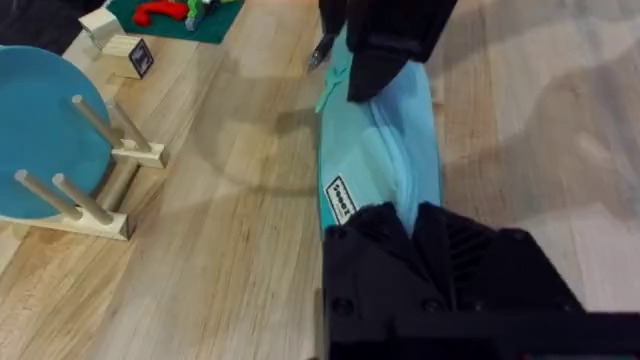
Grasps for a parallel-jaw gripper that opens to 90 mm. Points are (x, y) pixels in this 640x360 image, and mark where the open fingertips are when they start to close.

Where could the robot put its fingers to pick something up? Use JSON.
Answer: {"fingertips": [[97, 87], [163, 41]]}

